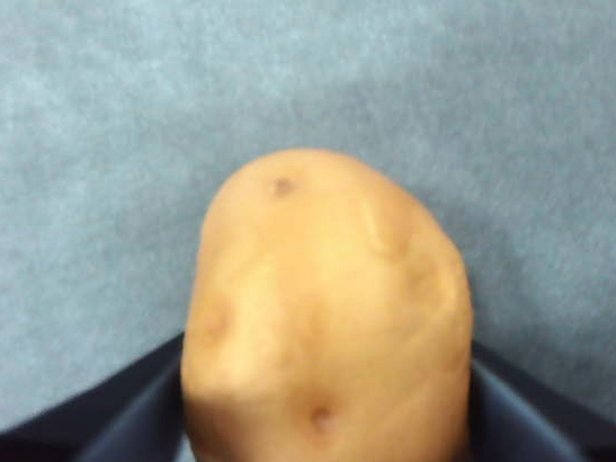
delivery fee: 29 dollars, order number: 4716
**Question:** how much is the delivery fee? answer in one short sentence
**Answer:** the delivery fee is 29 dollars.

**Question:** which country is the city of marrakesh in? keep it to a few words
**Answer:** it's in morocco

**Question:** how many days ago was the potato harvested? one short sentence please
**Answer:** i can't tell from a photo when it was harvested.

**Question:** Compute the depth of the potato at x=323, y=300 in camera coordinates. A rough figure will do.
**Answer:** 8 centimeters

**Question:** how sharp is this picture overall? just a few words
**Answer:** fairly soft and blurry

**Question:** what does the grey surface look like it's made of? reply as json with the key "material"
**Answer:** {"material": "felt or a similar fabric"}

